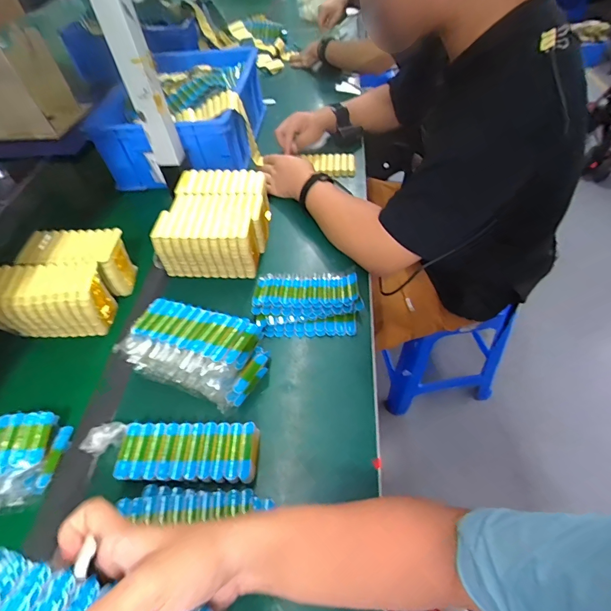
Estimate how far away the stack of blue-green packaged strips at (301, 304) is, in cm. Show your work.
Endpoints: (251, 306), (364, 304)
Physical size ~ 17.6 cm
Size in pixels = sqrt((364 - 251)**2 + (306 - 304)**2) = 113 px
Focal length ~ 370 px
Distance from the camera = focal length * physical size / size in pixels = 370 * 17.6 / 113 = 57.6 cm
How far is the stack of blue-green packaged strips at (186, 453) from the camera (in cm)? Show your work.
Endpoints: (117, 453), (258, 453)
Physical size ~ 16.8 cm
Size in pixels = 258 - 117 = 141 px
Distance from the camera = focal length * physical size / size in pixels = 370 * 16.8 / 141 = 44.1 cm
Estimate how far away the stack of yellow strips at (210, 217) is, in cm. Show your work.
Endpoints: (151, 230), (269, 230)
Physical size ~ 21.1 cm
Size in pixels = 269 - 151 = 118 px
Distance from the camera = focal length * physical size / size in pixels = 370 * 21.1 / 118 = 66.2 cm
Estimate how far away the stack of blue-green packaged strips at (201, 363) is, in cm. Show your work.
Endpoints: (135, 320), (262, 379)
Physical size ~ 18.9 cm
Size in pixels = sqrt((262 - 135)**2 + (379 - 320)**2) = 140 px
Distance from the camera = focal length * physical size / size in pixels = 370 * 18.9 / 140 = 49.9 cm
